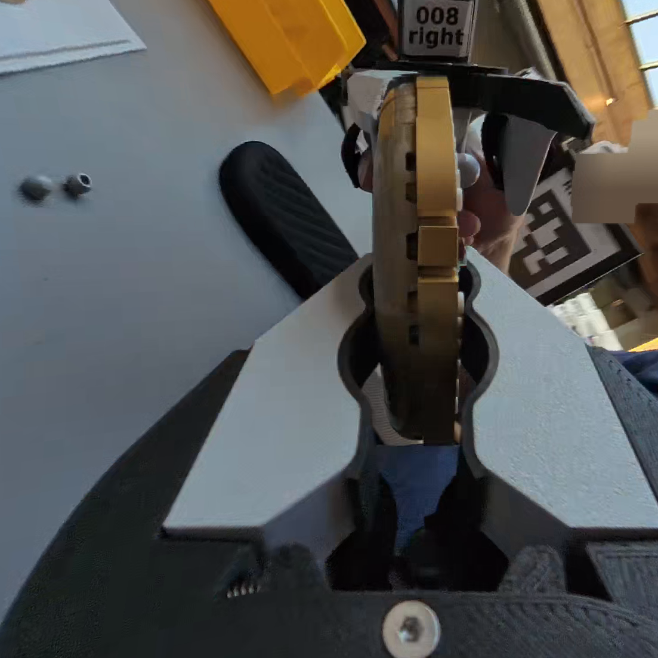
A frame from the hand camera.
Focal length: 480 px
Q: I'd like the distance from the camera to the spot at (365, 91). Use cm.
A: Maybe 17.0cm.
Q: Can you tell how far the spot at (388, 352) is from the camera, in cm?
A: That's 10.5cm.
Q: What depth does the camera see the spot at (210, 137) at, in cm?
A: Estimated at 39.0cm.
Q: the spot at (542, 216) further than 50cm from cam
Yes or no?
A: Yes.
